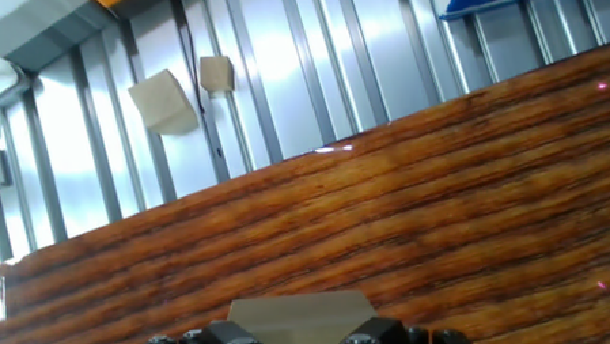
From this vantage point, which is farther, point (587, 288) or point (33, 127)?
point (33, 127)

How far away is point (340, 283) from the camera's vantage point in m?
0.422

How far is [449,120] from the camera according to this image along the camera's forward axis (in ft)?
1.405

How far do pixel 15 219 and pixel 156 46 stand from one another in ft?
0.515

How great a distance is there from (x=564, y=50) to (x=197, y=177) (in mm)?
274

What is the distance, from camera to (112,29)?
446 mm

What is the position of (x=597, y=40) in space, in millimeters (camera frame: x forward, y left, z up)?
(431, -206, 93)

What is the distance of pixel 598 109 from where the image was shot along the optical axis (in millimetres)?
424

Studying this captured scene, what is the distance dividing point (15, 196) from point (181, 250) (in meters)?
0.125

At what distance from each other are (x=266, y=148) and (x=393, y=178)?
91mm

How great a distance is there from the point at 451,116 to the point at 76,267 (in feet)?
0.924

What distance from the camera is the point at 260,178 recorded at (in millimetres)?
430

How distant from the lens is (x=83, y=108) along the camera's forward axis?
0.443 metres

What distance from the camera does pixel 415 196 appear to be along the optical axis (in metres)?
0.425

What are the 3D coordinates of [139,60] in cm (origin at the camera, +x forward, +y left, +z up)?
(44.4, 12.0, 8.1)

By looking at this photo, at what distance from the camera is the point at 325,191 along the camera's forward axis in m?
0.428

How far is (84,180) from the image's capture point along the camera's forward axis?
1.436 ft

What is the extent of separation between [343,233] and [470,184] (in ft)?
0.311

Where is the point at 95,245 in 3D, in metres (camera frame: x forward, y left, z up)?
(0.432, 0.146, -0.051)
